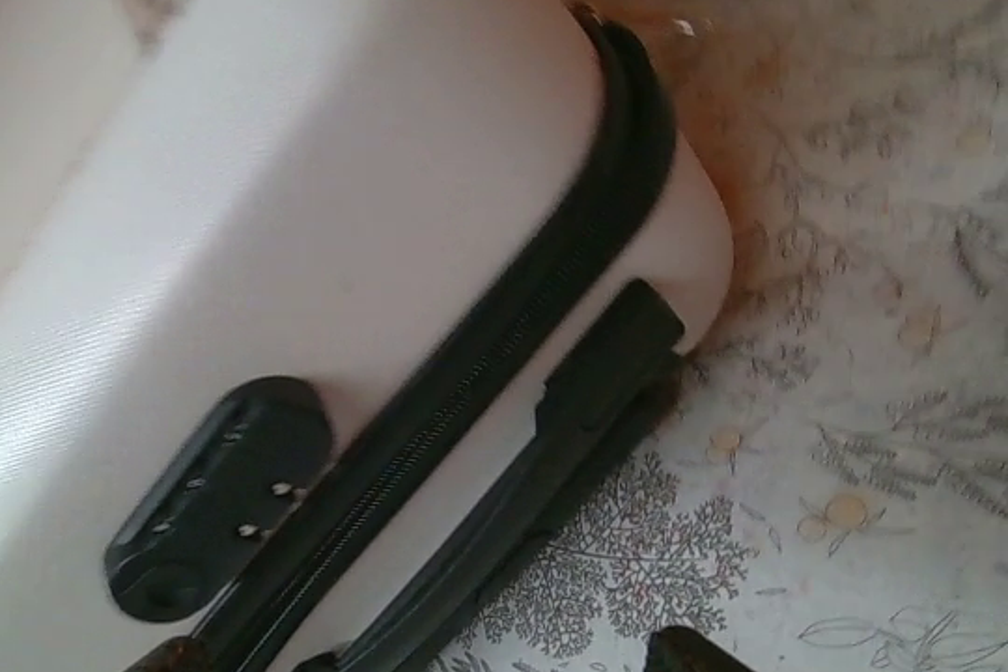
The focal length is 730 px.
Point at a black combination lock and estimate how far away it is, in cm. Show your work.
Pixel: (215, 497)
Edges: (125, 611), (313, 386)
Span in the image = sqrt((313 - 125)^2 + (611 - 386)^2) = 293 px
True span ≈ 8.0 cm
Distance from the camera = focal length * true span / span in the image = 730 * 8.0 / 293 = 19.9 cm
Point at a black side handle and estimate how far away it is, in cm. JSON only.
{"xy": [504, 531], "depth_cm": 23.5}
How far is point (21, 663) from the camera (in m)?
0.205
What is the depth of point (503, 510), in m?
0.231
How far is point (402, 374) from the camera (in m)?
0.196
